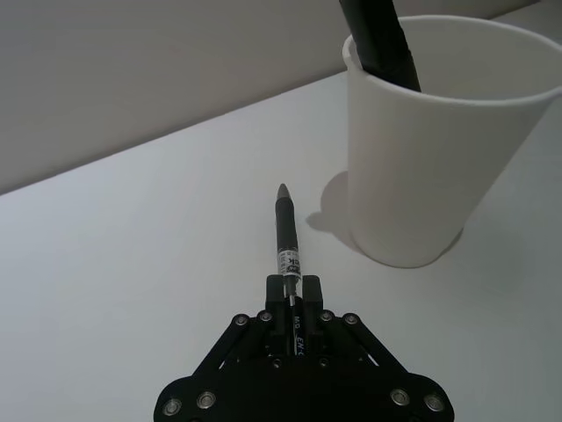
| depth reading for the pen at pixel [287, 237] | 0.190 meters |
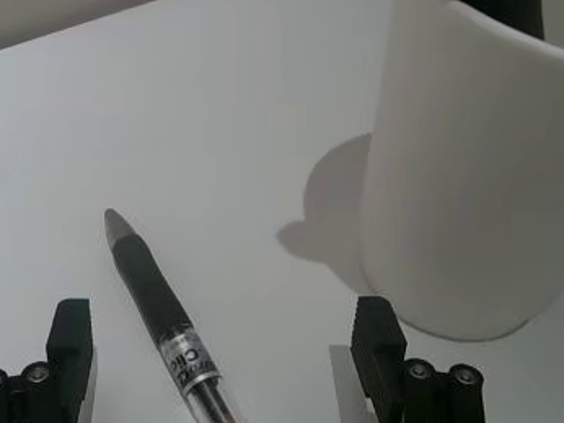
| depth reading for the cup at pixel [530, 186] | 0.147 meters |
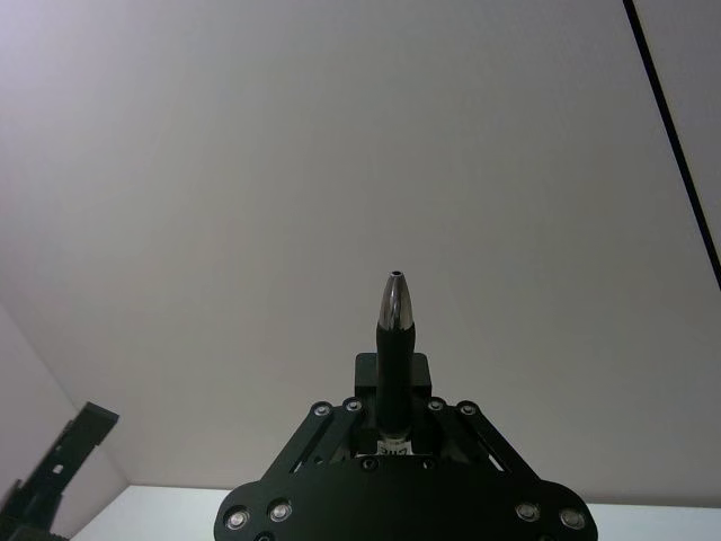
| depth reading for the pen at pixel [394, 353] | 0.139 meters |
